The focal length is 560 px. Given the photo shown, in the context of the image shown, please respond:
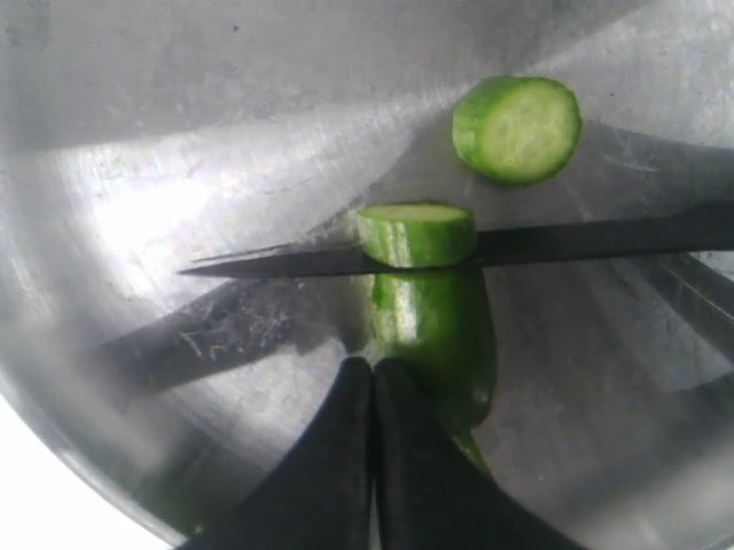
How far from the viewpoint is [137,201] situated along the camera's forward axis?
129 mm

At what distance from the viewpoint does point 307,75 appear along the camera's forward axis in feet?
0.427

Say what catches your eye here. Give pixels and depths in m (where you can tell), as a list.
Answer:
- steel plate (172, 139): 0.129 m
- dark knife (574, 240)
- loose round slice (515, 128)
- green vegetable (430, 327): 0.116 m

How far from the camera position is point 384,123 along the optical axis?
0.133 m

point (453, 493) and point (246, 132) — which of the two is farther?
point (246, 132)

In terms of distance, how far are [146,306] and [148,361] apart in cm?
1.3

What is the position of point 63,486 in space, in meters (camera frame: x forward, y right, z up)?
(0.134, -0.071, -0.056)

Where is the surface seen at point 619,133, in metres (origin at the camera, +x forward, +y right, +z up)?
(0.139, 0.062, 0.028)

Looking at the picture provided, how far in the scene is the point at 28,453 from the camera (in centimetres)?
13.2

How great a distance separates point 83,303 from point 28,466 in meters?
0.041

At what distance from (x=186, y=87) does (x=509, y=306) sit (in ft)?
0.304

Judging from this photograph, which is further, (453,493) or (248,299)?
(248,299)

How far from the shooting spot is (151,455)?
13.0 centimetres

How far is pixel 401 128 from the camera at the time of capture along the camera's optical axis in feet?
0.437

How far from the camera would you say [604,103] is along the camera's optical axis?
13.8 cm

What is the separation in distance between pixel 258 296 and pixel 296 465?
0.061 meters

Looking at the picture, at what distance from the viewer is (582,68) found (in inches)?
5.37

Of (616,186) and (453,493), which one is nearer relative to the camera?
(453,493)
